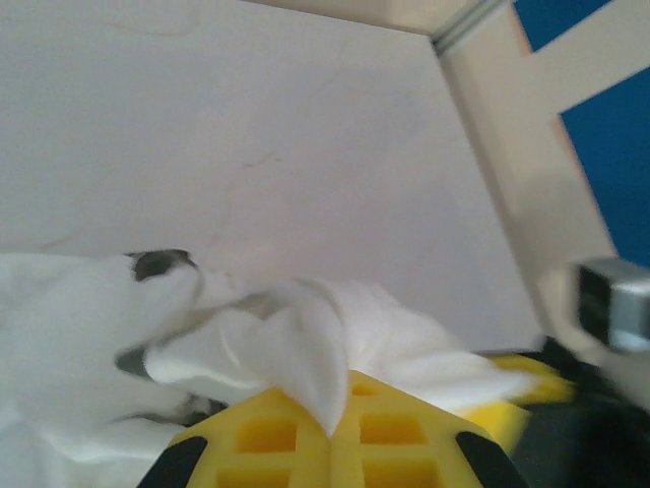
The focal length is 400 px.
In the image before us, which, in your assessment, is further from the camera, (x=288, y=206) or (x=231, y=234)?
(x=288, y=206)

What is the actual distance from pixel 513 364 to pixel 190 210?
0.313 m

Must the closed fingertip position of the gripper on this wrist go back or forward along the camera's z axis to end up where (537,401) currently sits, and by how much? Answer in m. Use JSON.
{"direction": "forward", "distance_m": 0.100}

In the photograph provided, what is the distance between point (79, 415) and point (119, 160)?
22.2 cm

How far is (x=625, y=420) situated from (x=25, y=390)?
0.369m

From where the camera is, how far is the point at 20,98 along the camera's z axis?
343 mm

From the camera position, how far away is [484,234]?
66.1cm

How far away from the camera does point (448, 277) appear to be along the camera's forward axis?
581 millimetres

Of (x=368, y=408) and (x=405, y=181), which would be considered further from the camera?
(x=405, y=181)

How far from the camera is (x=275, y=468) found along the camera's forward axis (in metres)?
0.059

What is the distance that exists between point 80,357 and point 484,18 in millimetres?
790

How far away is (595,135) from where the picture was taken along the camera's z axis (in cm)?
61.8

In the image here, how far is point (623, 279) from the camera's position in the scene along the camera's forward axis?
19.7 centimetres

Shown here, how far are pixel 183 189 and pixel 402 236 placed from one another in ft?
0.971

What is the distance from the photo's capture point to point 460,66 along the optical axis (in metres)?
0.765

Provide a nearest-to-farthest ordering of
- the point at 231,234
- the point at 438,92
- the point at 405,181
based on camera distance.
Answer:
the point at 231,234, the point at 405,181, the point at 438,92

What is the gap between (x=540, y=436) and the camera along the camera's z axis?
0.627 ft

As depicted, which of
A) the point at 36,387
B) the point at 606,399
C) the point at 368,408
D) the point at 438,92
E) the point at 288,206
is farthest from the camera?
the point at 438,92

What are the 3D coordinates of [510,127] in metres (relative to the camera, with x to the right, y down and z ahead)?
(0.334, -0.209, 0.716)

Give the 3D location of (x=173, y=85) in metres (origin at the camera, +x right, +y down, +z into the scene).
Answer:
(-0.163, -0.169, 0.425)

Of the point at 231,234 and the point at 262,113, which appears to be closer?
the point at 231,234

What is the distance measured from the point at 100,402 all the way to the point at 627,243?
72.1cm

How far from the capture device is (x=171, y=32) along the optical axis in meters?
0.442

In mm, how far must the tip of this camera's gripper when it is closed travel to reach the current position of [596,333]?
191

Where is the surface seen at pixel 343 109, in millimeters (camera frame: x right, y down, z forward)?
(26, -188, 560)

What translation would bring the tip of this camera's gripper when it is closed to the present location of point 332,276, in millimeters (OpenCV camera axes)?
(7, 3, 377)

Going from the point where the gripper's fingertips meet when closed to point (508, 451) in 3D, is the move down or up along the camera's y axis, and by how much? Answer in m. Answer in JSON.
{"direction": "down", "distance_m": 0.067}
